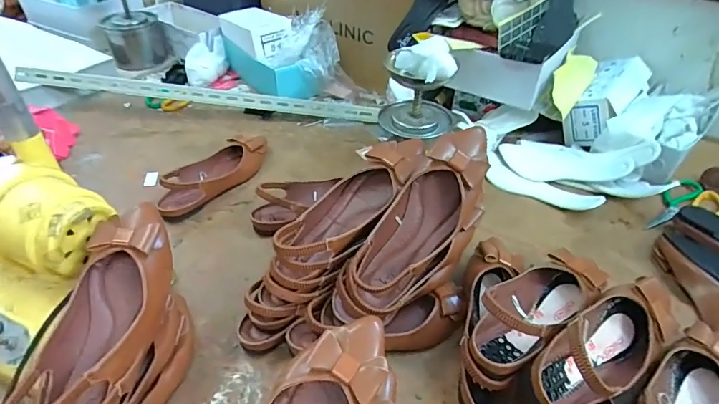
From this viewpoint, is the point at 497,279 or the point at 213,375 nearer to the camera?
the point at 213,375

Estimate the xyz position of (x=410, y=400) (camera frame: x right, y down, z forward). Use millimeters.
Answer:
(61, 237, 514)

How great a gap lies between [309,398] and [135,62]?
1.084 meters

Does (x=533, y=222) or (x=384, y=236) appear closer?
(x=384, y=236)

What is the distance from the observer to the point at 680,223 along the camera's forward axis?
28.92 inches

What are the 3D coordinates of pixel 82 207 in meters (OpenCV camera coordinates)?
(-0.317, 0.006, 0.495)

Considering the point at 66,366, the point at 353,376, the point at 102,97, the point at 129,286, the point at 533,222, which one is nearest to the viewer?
the point at 353,376

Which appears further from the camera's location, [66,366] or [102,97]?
[102,97]

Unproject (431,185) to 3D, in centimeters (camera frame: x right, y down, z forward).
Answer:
(9.2, -2.2, 55.3)

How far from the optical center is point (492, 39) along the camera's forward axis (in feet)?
3.019

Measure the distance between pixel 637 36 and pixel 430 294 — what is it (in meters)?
0.887

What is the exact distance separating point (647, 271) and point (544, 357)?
34.2cm

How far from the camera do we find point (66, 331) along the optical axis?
17.62 inches

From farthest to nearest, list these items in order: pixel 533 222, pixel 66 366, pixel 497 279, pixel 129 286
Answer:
pixel 533 222 → pixel 497 279 → pixel 129 286 → pixel 66 366

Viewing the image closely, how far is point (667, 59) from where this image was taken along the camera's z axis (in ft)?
3.303

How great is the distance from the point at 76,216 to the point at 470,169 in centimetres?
46.2

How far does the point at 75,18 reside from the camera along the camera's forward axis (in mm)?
1254

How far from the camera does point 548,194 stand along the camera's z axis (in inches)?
32.28

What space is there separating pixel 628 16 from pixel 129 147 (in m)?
1.173

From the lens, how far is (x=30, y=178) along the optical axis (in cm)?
52.3

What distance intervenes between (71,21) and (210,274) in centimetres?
106.2

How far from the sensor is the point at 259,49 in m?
1.033

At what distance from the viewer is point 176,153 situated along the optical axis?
917 millimetres
